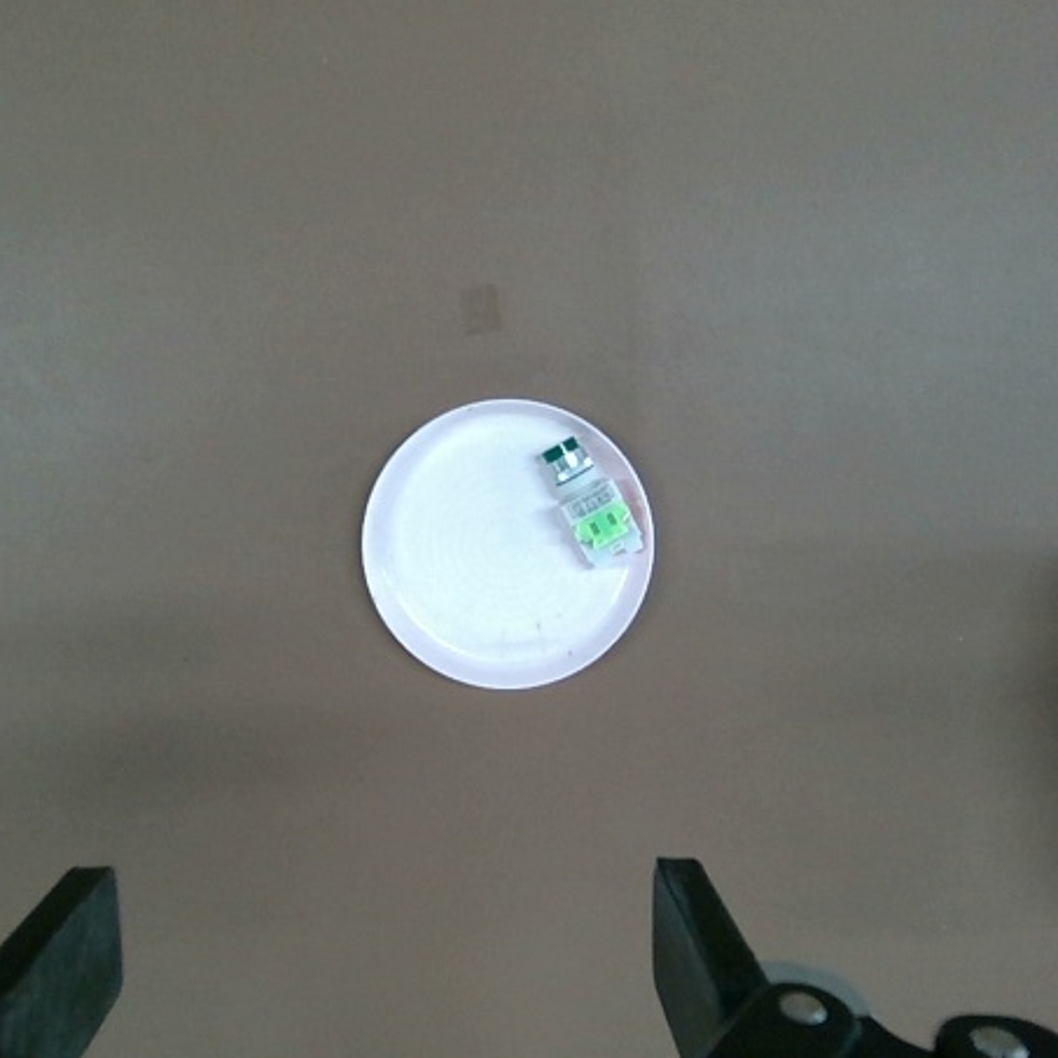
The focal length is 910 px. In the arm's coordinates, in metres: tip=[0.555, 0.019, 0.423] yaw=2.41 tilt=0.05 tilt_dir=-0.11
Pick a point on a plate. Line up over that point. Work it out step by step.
Plate: pixel (484, 589)
Going straight down, the gripper lands at: (458, 560)
Gap right in the image ≈ 0.017 m
Gap up in the image ≈ -0.019 m
Image right, in the arm's axes = (cos(yaw), sin(yaw)) = (cos(2.41), sin(2.41)) = (-0.744, 0.668)
Image up, in the arm's axes = (-sin(yaw), cos(yaw)) = (-0.668, -0.744)
Move = gap right × image right + gap up × image up = 0.017 × (-0.744, 0.668) + (-0.019) × (-0.668, -0.744) = (0.000, 0.025) m
Goal = tip + move = (0.555, 0.019) + (0.000, 0.025) = (0.555, 0.044) m
Length of the move = √(0.000² + 0.025²) = 0.025 m
Lined up to begin with (within 0.02 m)? 0.025 ≥ 0.02, so no
